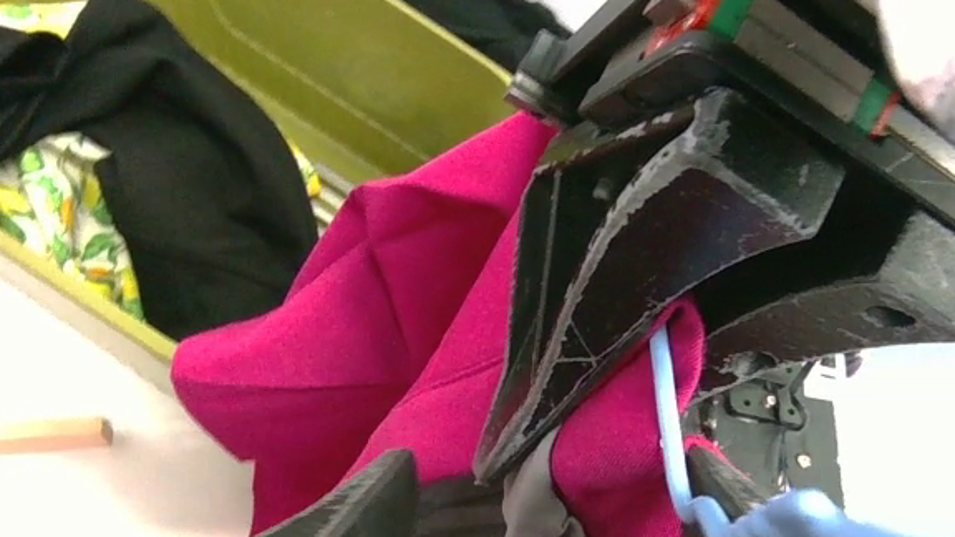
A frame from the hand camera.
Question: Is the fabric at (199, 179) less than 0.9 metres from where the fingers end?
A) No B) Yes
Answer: B

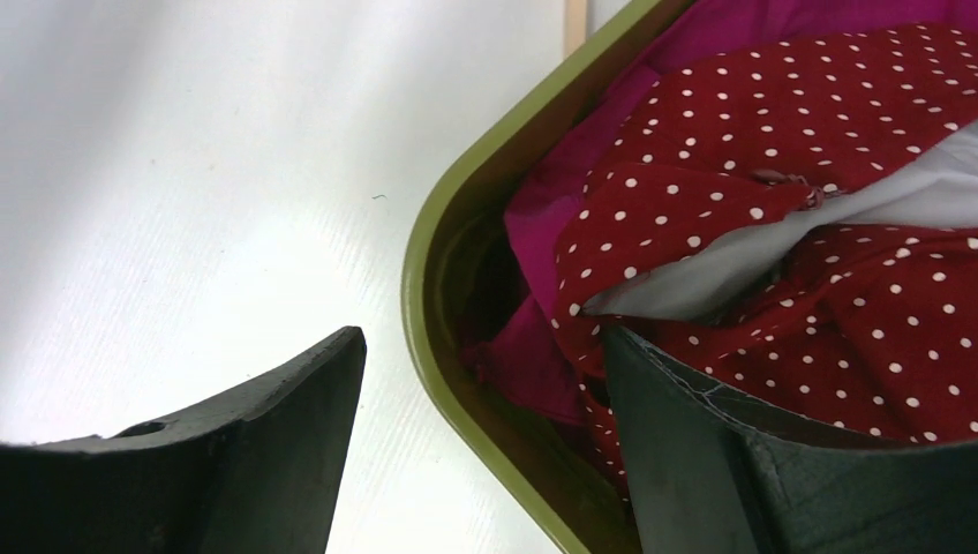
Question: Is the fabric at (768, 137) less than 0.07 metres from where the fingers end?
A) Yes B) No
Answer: B

